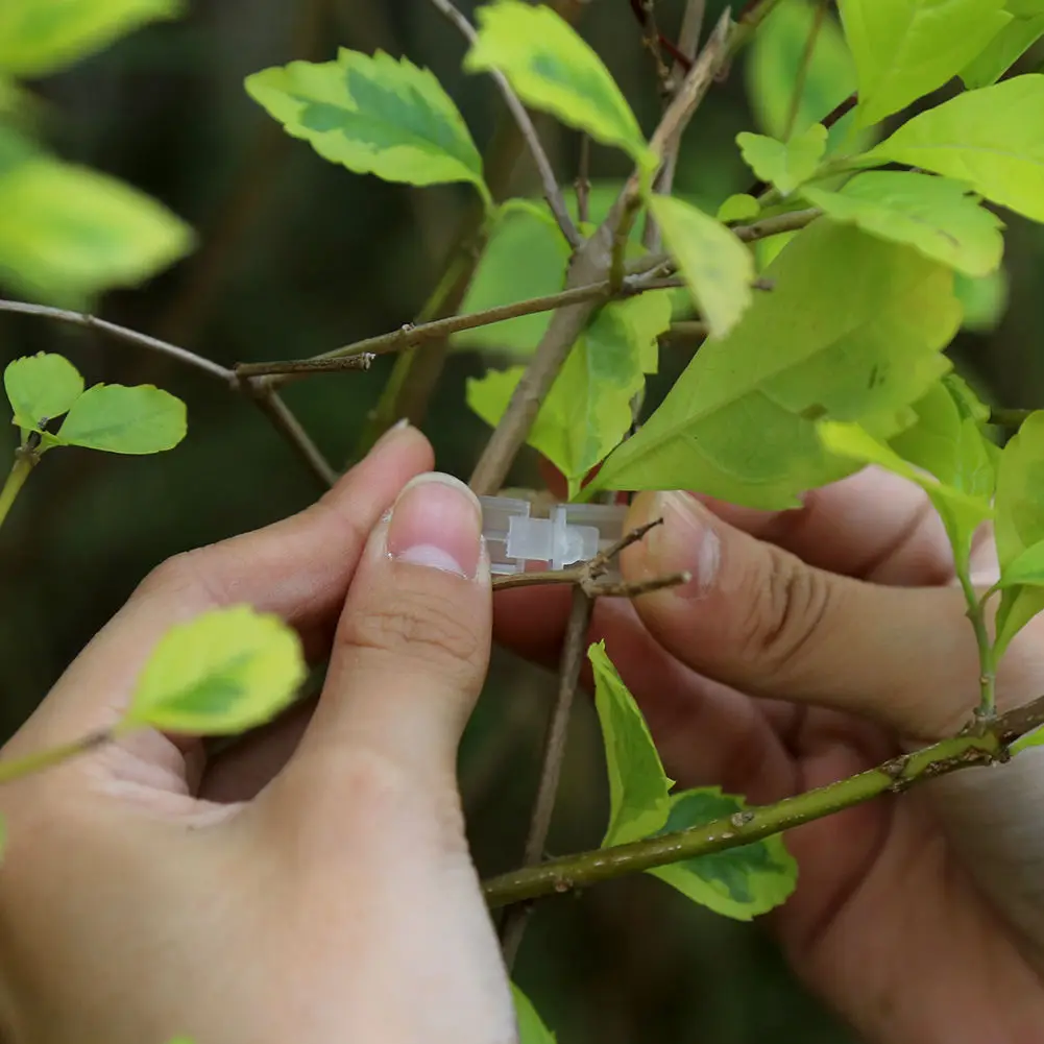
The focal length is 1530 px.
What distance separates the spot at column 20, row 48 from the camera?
14.3 cm

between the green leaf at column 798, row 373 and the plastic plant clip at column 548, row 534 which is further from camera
the plastic plant clip

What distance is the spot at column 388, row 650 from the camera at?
22.7 cm

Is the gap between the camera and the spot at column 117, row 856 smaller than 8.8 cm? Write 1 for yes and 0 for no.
0

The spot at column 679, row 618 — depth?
26.8 cm

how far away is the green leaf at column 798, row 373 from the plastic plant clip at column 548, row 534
6.7 cm

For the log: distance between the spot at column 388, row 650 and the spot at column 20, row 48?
10.8 cm

